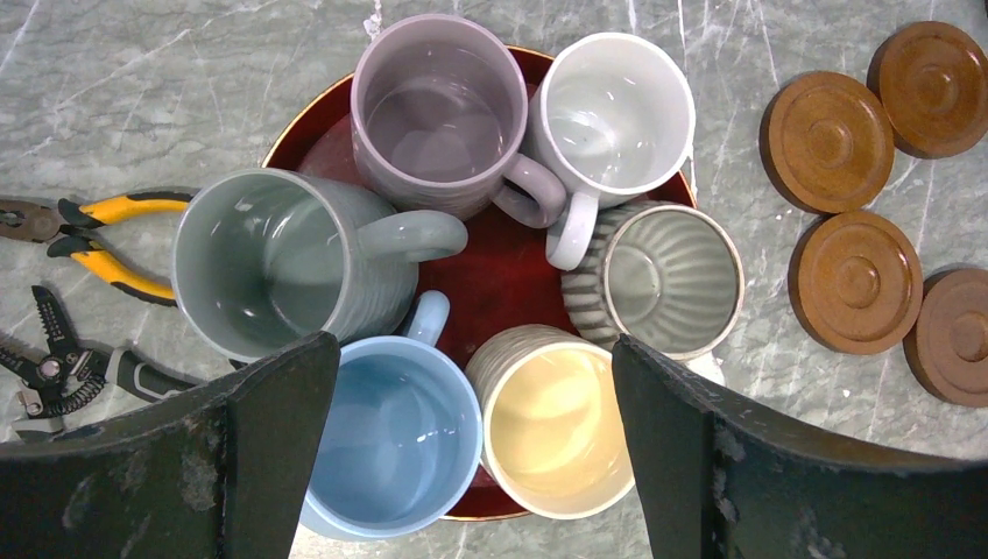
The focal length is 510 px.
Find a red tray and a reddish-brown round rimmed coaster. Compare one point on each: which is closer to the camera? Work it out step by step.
Red tray: at (499, 280), depth ~ 34.2 cm
Reddish-brown round rimmed coaster: at (945, 344), depth ~ 39.0 cm
Comparison: 34.2 < 39.0
Closer: red tray
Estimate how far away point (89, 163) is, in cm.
30.7
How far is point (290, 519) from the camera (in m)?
0.12
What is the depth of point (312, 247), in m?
0.31
